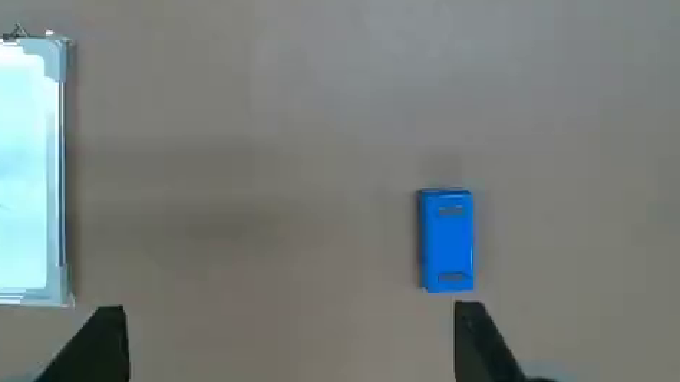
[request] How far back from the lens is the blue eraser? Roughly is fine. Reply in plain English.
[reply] The depth is 594 millimeters.
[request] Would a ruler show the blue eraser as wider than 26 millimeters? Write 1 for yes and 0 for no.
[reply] 1
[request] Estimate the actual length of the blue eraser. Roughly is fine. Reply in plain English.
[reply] It comes to about 110 millimeters.
